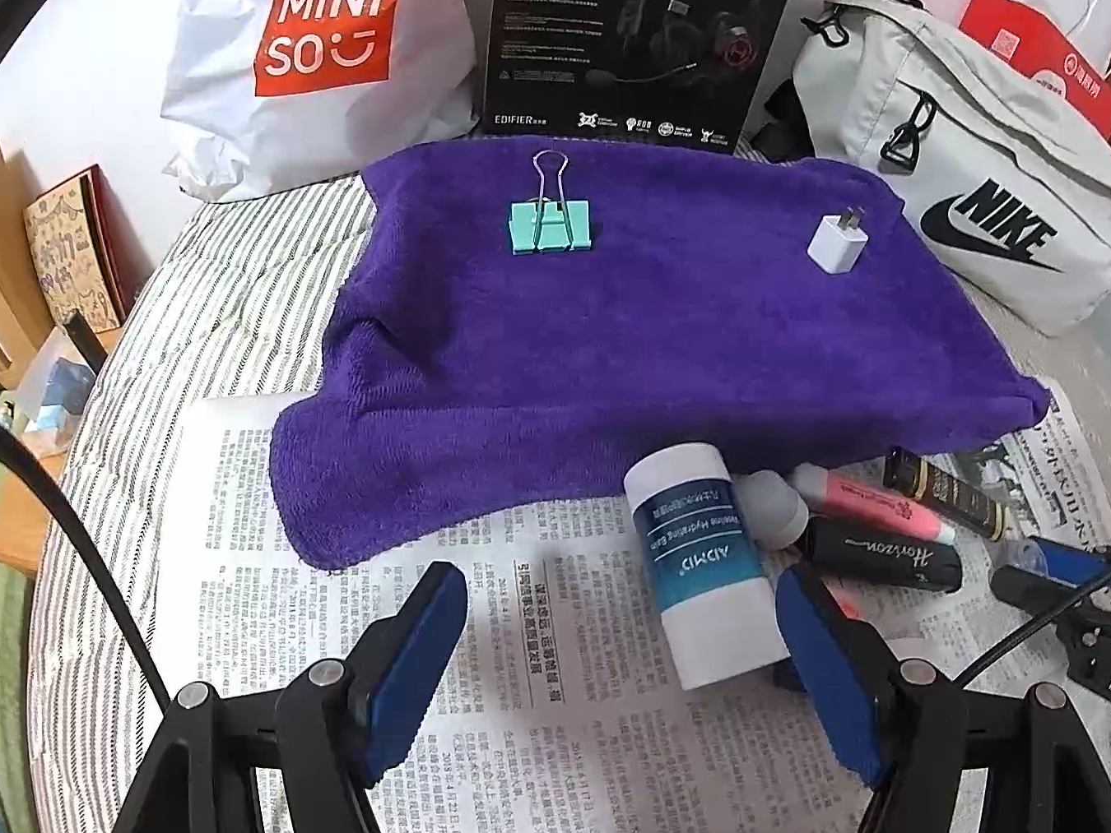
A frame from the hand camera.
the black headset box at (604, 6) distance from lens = 25 cm
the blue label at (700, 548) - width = 3 cm
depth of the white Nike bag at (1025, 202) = 27 cm
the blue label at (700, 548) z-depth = 15 cm
